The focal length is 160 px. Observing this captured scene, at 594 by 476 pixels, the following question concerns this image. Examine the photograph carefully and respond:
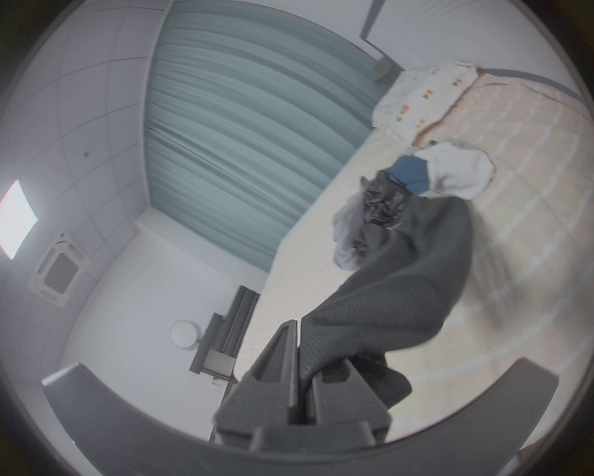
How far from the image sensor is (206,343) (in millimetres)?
1981

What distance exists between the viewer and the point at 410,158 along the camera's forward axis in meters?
0.323

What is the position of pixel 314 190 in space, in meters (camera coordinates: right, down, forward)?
(0.195, -0.520, 1.678)

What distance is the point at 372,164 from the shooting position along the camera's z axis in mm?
717

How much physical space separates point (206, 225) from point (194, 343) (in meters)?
2.021

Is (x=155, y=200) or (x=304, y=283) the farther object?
(x=155, y=200)

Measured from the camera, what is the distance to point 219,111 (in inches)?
48.64

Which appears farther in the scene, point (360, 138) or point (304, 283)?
point (360, 138)

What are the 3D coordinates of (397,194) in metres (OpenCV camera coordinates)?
(0.278, -0.121, 0.389)

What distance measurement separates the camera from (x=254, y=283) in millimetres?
2922

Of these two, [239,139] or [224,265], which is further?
[224,265]

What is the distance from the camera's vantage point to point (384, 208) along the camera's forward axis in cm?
41.9

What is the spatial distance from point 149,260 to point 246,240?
200.4cm

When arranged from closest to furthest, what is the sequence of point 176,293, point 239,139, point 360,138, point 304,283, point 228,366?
point 304,283
point 360,138
point 239,139
point 228,366
point 176,293

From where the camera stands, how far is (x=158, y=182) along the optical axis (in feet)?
6.719

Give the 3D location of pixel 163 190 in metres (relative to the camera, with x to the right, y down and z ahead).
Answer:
(-2.224, -0.805, 2.141)

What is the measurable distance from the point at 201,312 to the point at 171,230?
5.276 feet

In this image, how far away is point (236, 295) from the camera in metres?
2.628

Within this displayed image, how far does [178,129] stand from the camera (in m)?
1.394

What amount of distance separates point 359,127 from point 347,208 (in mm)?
1143

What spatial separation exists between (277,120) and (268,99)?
205 millimetres

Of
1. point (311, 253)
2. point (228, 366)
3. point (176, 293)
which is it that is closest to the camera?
point (311, 253)

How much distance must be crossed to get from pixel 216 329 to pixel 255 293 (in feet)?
3.045
